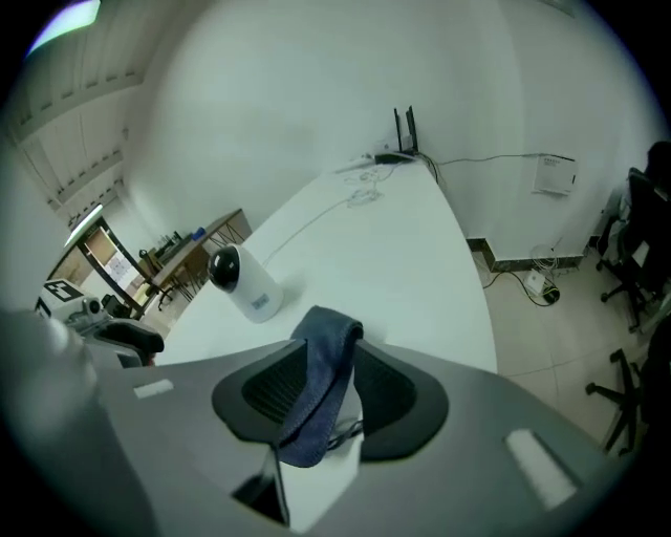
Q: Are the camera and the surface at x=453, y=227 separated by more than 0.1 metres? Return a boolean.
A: true
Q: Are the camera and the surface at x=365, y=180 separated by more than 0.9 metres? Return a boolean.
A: false
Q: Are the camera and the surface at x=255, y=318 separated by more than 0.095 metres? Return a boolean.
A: true
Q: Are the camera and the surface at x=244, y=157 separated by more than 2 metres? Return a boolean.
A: false
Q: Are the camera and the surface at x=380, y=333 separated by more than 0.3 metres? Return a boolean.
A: false
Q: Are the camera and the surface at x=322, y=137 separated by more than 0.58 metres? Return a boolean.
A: true
